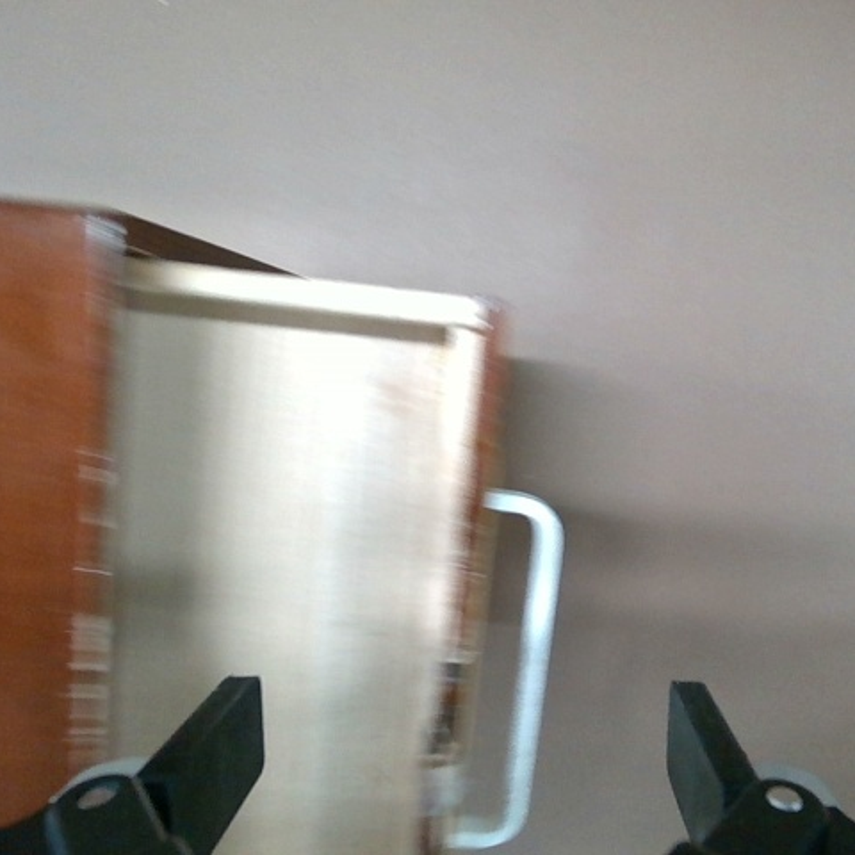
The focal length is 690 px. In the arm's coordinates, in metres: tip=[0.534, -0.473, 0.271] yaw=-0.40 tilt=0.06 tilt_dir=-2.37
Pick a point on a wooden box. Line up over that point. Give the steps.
Wooden box: at (18, 535)
Going straight down, the gripper lands at: (505, 471)
Gap right in the picture ~ -0.163 m
Gap up in the picture ~ 0.020 m, after correcting for the viewing angle (in raw pixels, the point is below the landing spot)
Picture right, in the arm's axes = (cos(yaw), sin(yaw)) = (cos(-0.40), sin(-0.40)) = (0.921, -0.389)
Picture up, in the arm's axes = (-sin(yaw), cos(yaw)) = (0.389, 0.921)
Move = gap right * picture right + gap up * picture up = -0.163 * (0.921, -0.389) + 0.020 * (0.389, 0.921) = (-0.142, 0.082) m
Goal = tip + move = (0.534, -0.473) + (-0.142, 0.082) = (0.392, -0.391) m
Length of the move = sqrt((-0.142)**2 + 0.082**2) = 0.164 m
Already lined up (within 0.02 m)? 0.164 >= 0.02, so no
